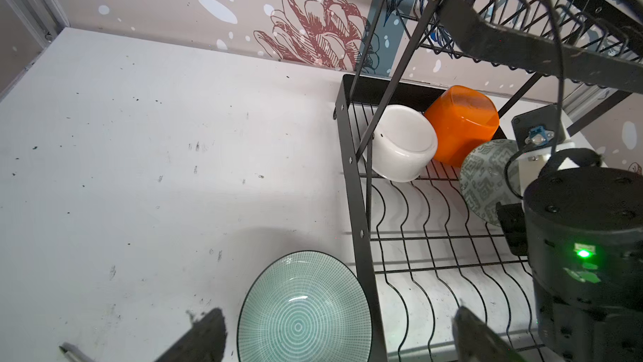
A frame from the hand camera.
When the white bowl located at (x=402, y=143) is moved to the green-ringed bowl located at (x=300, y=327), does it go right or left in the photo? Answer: left
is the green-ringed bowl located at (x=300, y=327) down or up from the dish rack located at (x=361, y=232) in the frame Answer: down
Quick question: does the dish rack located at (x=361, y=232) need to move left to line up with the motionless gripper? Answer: yes
